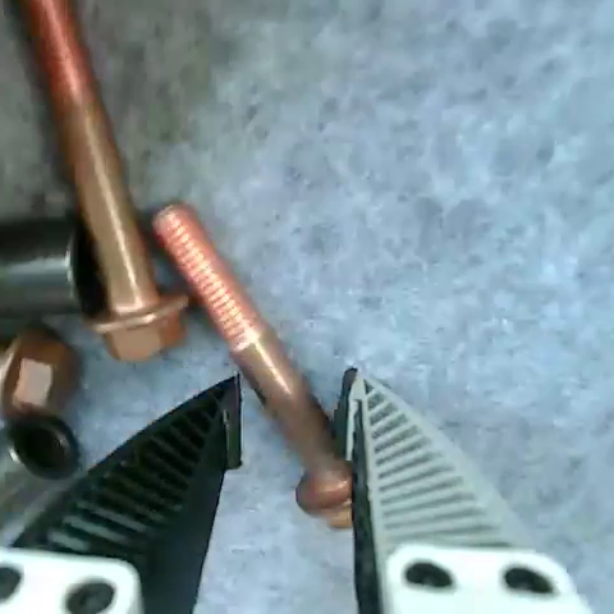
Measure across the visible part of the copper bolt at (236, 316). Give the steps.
Real size ~ 7.5 cm
Opposite edges: (177, 203), (346, 523)
Size in pixels = sqrt((346 - 177)**2 + (523 - 203)**2) = 362 px
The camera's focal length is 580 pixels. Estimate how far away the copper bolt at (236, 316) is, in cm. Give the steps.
Depth = focal length * real size / size in pixels = 580 * 7.5 / 362 = 12.0 cm
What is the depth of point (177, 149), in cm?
10.1
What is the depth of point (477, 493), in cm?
9.0
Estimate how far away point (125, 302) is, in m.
0.100
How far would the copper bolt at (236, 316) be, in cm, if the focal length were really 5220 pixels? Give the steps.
Depth = focal length * real size / size in pixels = 5220 * 7.5 / 362 = 108.1 cm
